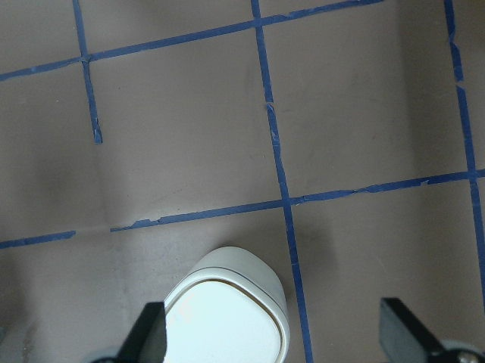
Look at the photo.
> Need the left-right offset of the trash can at column 223, row 318 wrt the fingertips. Report lengths in cm. Don't use digits.
Left by three centimetres.
> Where along the depth axis is the trash can at column 223, row 318, counting from the camera? Report lengths in cm. Don't use digits.
Thirty-four centimetres.
